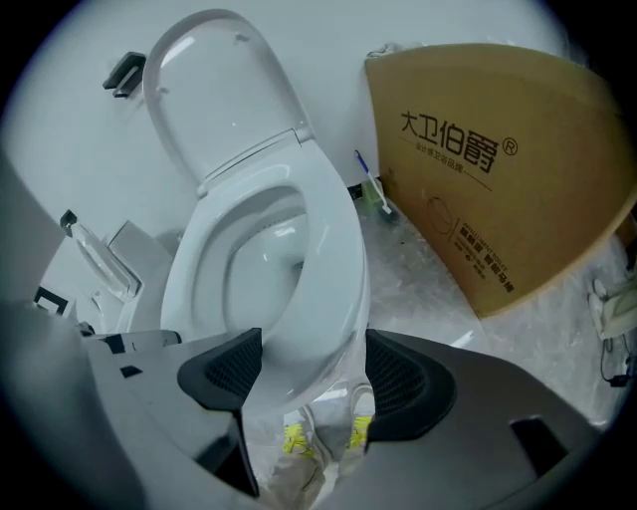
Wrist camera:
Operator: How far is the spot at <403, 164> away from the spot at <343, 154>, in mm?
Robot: 281 millimetres
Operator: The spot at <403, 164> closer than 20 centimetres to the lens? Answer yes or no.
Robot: no
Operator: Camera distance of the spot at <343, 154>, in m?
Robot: 0.627 metres
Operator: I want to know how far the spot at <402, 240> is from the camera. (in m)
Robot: 0.600 metres
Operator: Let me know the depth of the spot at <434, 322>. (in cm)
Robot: 39.3 centimetres
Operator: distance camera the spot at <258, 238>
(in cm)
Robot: 42.9 centimetres
